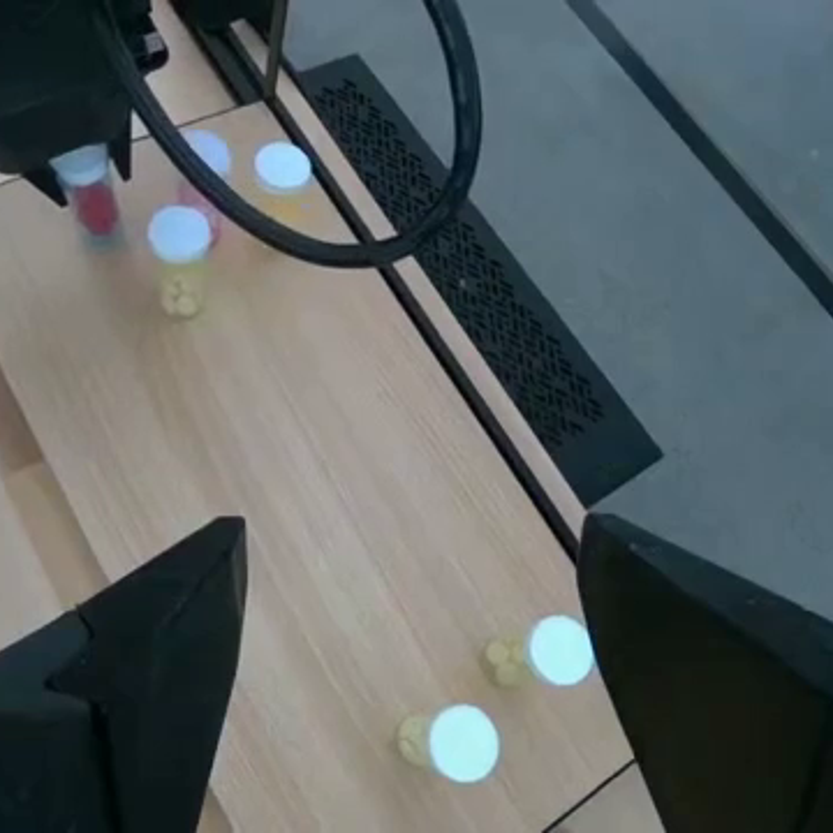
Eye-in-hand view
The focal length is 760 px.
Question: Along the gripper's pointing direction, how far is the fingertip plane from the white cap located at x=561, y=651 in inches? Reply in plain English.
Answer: Measured along the approach axis, the fingertips are short of the white cap located at x=561, y=651 by 6.3 in.

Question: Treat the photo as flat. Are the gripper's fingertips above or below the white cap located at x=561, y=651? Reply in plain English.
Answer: The gripper's fingertips appear above the white cap located at x=561, y=651 in the photo.

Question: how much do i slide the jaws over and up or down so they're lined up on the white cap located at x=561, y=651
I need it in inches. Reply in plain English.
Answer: The gripper is lined up with the white cap located at x=561, y=651 once it moves 2.9 in right and 5.5 in down.

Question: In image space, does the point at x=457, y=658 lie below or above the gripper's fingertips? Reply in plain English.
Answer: In the frame, the point at x=457, y=658 is below the gripper's fingertips.

